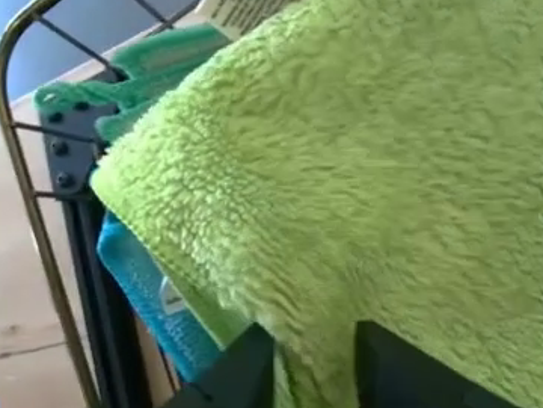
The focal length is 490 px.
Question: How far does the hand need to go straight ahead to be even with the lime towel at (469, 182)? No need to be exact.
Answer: About 3 cm along the axis.

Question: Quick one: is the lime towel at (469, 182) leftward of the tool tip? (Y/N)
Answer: N.

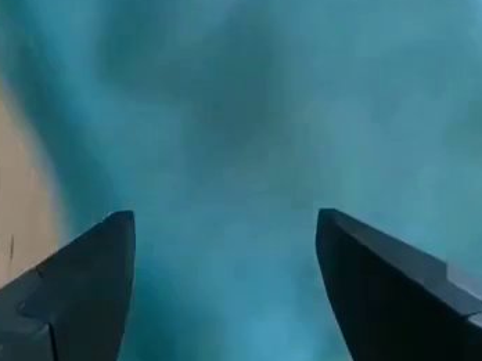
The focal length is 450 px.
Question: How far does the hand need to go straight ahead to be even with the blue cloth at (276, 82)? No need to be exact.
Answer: About 7 cm along the axis.

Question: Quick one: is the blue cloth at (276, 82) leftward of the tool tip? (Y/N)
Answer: N.

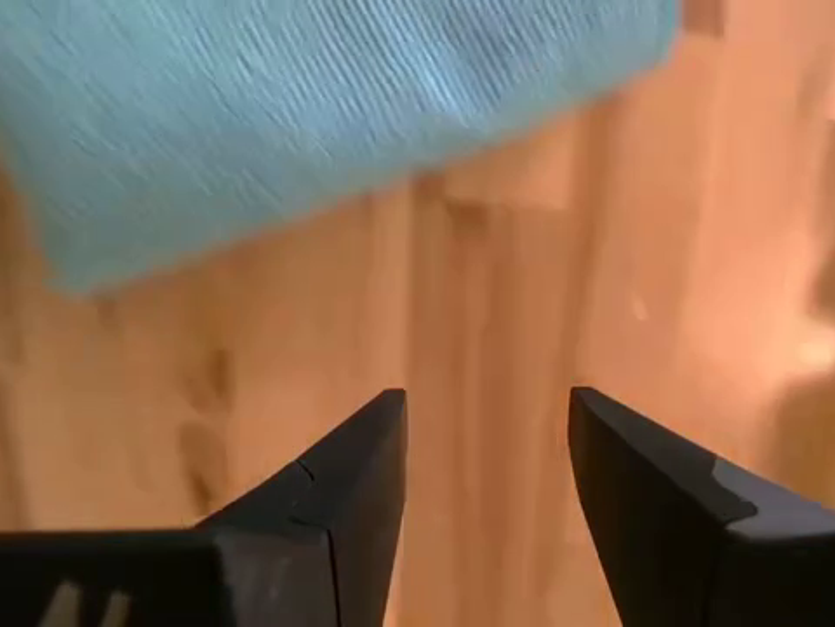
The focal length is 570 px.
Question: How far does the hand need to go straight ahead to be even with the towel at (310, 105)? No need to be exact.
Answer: About 3 cm along the axis.

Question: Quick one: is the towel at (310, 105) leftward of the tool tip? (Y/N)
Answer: Y.

